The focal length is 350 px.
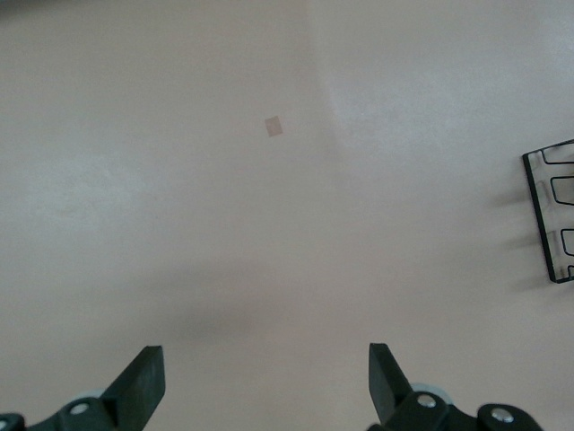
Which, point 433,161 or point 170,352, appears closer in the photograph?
point 433,161

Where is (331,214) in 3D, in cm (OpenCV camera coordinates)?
(7.0, -0.9, 58.5)

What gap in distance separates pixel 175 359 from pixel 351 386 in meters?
0.317

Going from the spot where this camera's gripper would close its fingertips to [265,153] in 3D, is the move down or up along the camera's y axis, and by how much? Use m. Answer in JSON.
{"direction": "up", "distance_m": 0.172}

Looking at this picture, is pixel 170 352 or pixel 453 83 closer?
pixel 453 83

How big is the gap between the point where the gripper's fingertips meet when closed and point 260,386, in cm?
51.3

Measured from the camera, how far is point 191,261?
1.967 feet

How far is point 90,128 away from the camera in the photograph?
0.582 metres

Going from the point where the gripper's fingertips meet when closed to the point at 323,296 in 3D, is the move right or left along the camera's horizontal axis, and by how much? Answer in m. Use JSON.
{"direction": "right", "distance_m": 0.068}

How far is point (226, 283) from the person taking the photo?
1.974 feet

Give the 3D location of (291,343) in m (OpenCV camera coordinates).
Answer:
(0.004, 0.217, 0.609)

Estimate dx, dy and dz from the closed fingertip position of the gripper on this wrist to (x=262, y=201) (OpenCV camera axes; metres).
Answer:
(-0.036, -0.092, 0.422)

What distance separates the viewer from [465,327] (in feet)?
1.959

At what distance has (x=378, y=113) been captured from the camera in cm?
56.7

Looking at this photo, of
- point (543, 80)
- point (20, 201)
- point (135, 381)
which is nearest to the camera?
point (135, 381)

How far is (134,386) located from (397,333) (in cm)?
55.5

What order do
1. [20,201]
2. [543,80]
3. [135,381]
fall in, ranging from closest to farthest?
[135,381] < [543,80] < [20,201]

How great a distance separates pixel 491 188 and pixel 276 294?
0.402 m

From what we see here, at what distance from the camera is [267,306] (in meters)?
0.604

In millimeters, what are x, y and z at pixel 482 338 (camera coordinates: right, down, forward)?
(334, 207, 598)

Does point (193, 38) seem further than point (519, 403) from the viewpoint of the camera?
No

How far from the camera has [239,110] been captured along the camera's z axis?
573mm

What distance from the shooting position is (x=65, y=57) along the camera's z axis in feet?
1.877

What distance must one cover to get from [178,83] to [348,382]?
23.21 inches

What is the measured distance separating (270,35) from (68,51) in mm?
336

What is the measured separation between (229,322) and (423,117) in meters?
0.478

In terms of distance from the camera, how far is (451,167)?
0.572 meters
